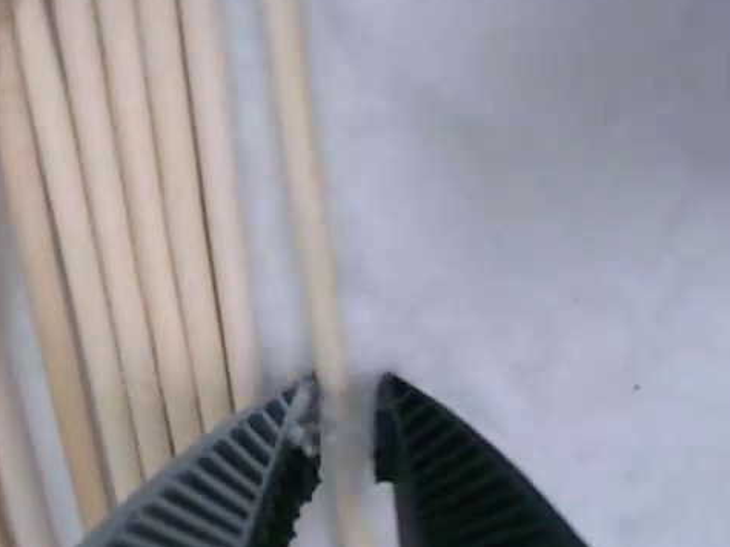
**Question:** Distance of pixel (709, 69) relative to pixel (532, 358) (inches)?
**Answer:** Approximately 2.4 inches

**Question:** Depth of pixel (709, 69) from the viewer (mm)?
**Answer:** Approximately 117 millimetres

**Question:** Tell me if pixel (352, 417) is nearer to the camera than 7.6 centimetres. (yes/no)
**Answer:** No

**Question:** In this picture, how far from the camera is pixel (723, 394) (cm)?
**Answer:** Approximately 14.0 centimetres

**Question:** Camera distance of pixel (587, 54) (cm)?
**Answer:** Approximately 11.7 centimetres

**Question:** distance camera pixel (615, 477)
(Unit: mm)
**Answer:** Approximately 148 millimetres

